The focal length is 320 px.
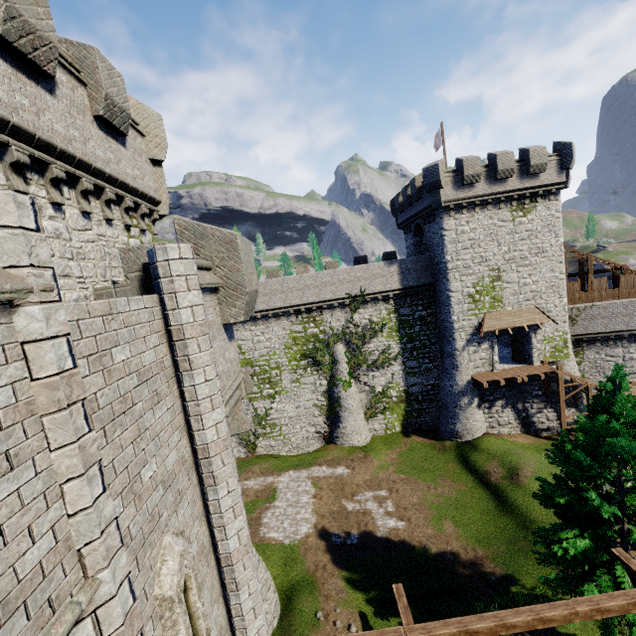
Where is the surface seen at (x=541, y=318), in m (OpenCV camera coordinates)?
(18.10, 0.04, 25.80)

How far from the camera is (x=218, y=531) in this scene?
5.28 meters

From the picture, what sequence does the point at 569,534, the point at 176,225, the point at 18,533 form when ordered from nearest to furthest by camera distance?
1. the point at 18,533
2. the point at 176,225
3. the point at 569,534

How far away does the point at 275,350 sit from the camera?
2922 cm

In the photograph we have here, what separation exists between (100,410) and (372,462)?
2661cm

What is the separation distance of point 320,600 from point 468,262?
2419 cm

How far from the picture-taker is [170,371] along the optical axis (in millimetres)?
4895

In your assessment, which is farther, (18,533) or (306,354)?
(306,354)

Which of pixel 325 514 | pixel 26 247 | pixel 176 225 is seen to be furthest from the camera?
pixel 325 514

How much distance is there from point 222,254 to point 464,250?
23989 mm

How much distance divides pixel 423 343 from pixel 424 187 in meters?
13.5

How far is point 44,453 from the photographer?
207 centimetres

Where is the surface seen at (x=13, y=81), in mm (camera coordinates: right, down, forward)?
(-6286, -4871, 6562)

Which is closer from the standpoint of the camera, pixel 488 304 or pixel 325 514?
pixel 325 514

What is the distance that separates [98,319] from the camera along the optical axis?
3465 mm

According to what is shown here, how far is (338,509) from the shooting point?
2192cm

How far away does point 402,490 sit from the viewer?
75.9 ft

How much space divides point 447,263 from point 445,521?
60.0 ft

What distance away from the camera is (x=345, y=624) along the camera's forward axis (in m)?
14.4

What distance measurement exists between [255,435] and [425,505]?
51.4 feet

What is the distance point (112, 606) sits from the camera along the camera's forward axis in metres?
2.34

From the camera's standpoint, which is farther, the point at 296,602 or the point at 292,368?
the point at 292,368

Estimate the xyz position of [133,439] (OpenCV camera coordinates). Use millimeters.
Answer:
(-2167, 1431, 3738)
